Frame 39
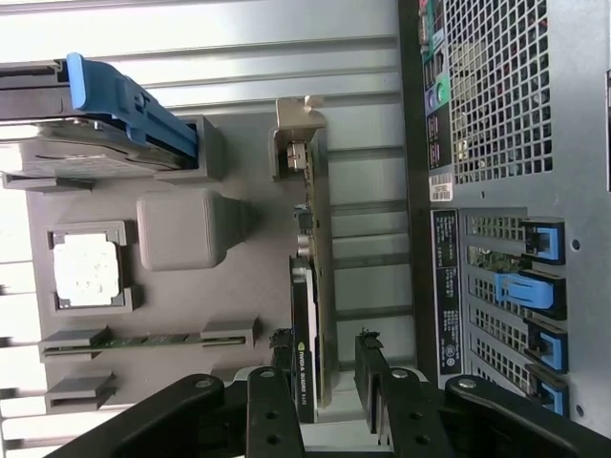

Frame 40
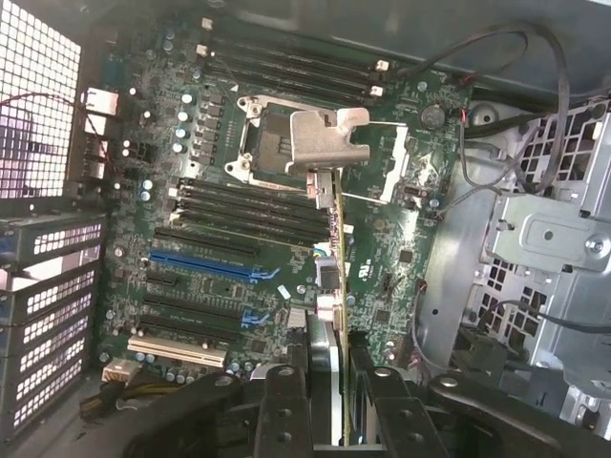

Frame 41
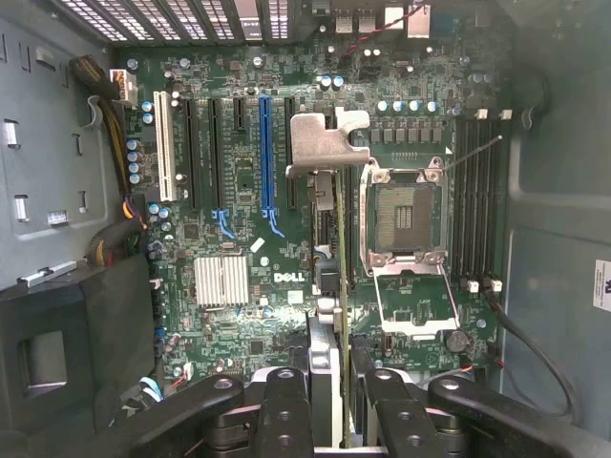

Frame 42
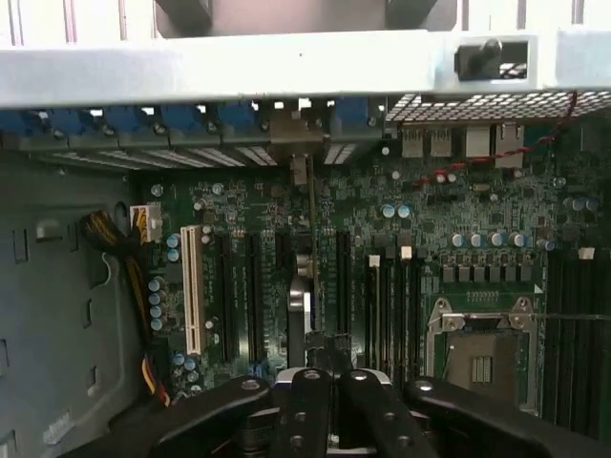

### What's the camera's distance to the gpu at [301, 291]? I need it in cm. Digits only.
18.4

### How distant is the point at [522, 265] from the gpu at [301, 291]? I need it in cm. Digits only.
16.1

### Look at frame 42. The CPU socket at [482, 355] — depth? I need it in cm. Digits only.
25.8

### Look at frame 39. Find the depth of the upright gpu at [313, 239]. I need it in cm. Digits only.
20.1

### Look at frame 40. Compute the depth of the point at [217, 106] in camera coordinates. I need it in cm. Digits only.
31.3

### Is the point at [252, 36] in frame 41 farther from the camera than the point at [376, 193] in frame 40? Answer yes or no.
No.

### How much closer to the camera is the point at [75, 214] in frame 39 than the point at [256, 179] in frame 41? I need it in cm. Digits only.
4.6

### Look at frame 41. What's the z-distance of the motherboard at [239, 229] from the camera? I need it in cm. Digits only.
32.0

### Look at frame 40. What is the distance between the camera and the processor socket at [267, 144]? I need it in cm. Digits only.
32.0

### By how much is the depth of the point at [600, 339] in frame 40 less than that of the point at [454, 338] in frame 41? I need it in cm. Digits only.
7.0

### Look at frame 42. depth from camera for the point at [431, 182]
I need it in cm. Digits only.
24.8

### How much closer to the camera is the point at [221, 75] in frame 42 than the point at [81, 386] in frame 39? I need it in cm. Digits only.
15.7

